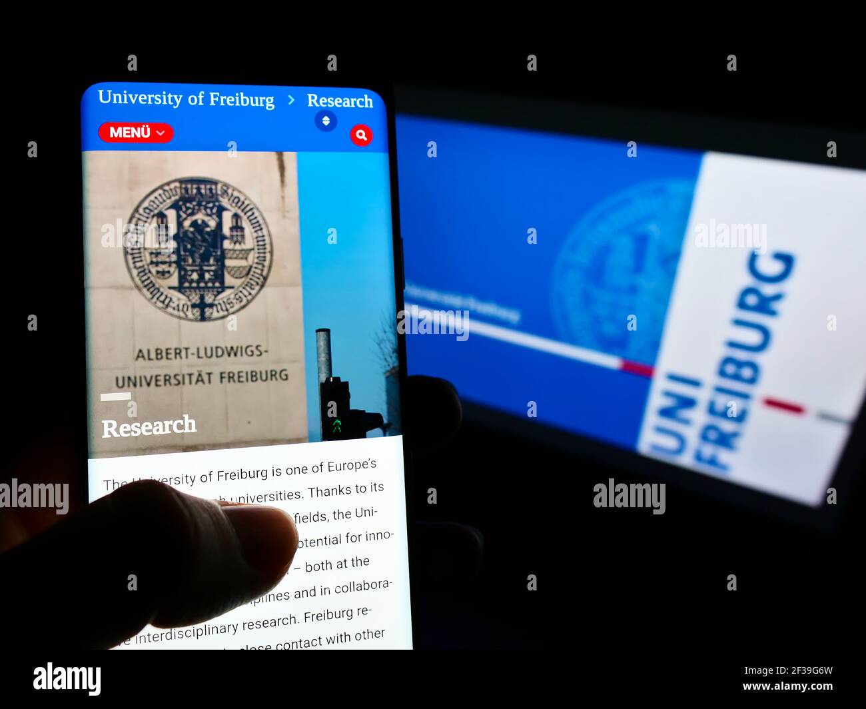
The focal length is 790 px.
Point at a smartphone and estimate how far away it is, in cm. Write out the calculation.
Location: (254, 338)
Edge pixels: (198, 86), (324, 646)
Size in pixels = √((324 − 198)² + (646 − 86)²) = 574 px
True size ≈ 13.0 cm
Distance = focal length × true size / size in pixels = 790 × 13.0 / 574 = 17.9 cm
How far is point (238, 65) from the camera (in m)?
0.178
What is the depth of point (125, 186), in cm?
17.6
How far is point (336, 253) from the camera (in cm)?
18.3
